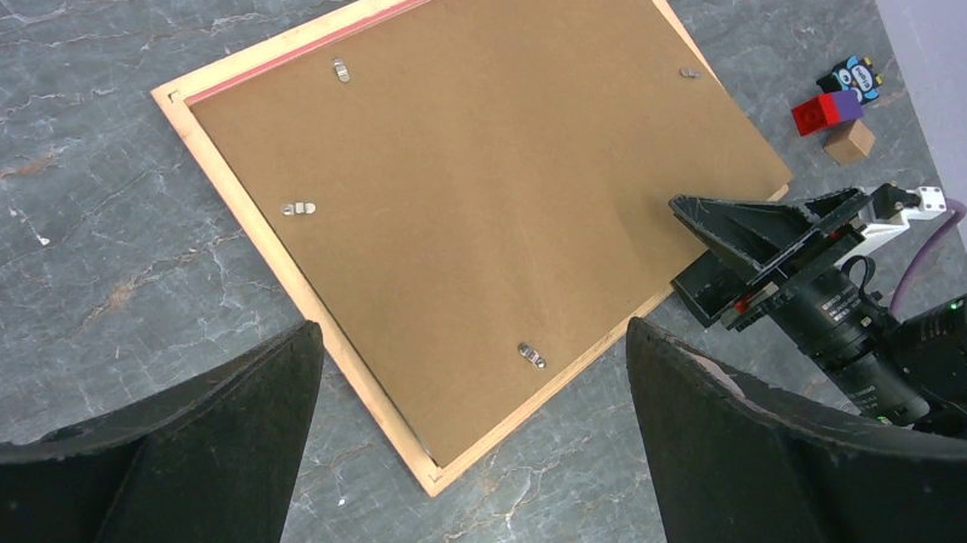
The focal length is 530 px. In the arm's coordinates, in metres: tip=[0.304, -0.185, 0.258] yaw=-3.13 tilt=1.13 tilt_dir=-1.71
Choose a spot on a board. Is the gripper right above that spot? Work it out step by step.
Board: pixel (515, 131)
Spot straight below the gripper: (376, 366)
Error right in the image ≈ 0.105 m
Error up in the image ≈ 0.192 m
Image right, in the arm's axes = (cos(yaw), sin(yaw)) = (cos(-3.13), sin(-3.13)) = (-1.000, -0.012)
Image up, in the arm's axes = (-sin(yaw), cos(yaw)) = (0.012, -1.000)
Move = error right × image right + error up × image up = 0.105 × (-1.000, -0.012) + 0.192 × (0.012, -1.000) = (-0.103, -0.193) m
Goal = tip + move = (0.304, -0.185) + (-0.103, -0.193) = (0.201, -0.378) m
Distance to move = √((-0.103)² + (-0.193)²) = 0.219 m
Lined up (within 0.02 m)? 0.219 ≥ 0.02, so no
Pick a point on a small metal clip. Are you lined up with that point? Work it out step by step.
Small metal clip: pixel (529, 353)
Spot straight below the gripper: (376, 366)
Error right in the image ≈ 0.115 m
Error up in the image ≈ 0.010 m
Image right, in the arm's axes = (cos(yaw), sin(yaw)) = (cos(-3.13), sin(-3.13)) = (-1.000, -0.012)
Image up, in the arm's axes = (-sin(yaw), cos(yaw)) = (0.012, -1.000)
Move = error right × image right + error up × image up = 0.115 × (-1.000, -0.012) + 0.010 × (0.012, -1.000) = (-0.115, -0.011) m
Goal = tip + move = (0.304, -0.185) + (-0.115, -0.011) = (0.189, -0.196) m
Distance to move = √((-0.115)² + (-0.011)²) = 0.116 m
Lined up (within 0.02 m)? 0.116 ≥ 0.02, so no
